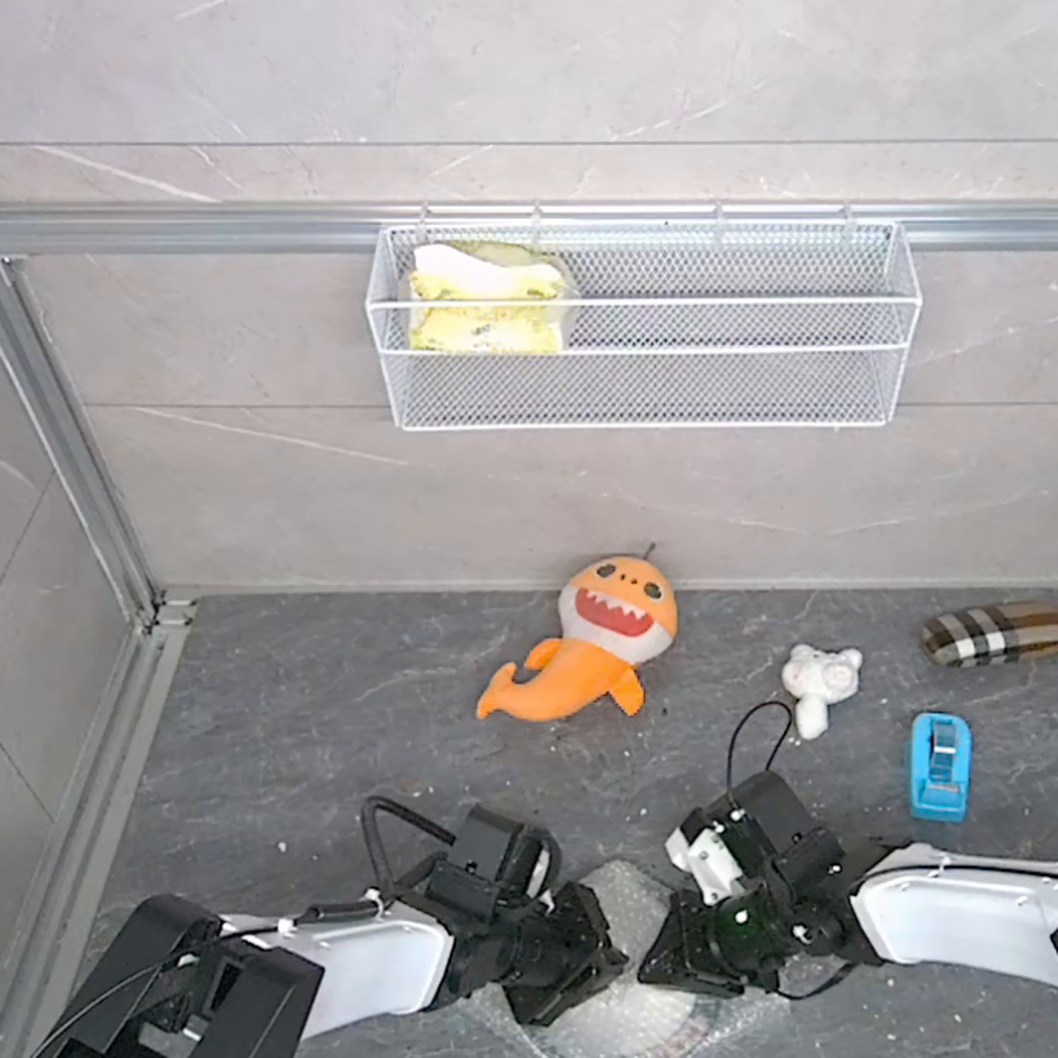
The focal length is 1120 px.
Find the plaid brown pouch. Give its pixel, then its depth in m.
(983, 633), 1.145 m
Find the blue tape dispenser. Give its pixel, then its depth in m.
(943, 739), 1.045 m
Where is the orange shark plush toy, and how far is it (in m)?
(616, 613), 1.093 m
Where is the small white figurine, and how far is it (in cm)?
(816, 679), 110.9 cm
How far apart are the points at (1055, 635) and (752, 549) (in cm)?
32.5
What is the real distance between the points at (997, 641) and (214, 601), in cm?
83.5
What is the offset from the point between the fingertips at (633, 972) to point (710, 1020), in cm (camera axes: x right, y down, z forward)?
6.1, 3.2, -2.5
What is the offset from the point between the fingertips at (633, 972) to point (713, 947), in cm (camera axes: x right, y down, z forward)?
5.9, -4.0, -8.4
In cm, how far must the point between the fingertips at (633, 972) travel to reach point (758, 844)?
20.1
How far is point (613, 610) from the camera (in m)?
1.09
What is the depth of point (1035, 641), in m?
1.15
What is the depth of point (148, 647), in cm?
122.8
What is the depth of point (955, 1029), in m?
0.92
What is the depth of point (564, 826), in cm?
104.4
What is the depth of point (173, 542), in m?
1.22
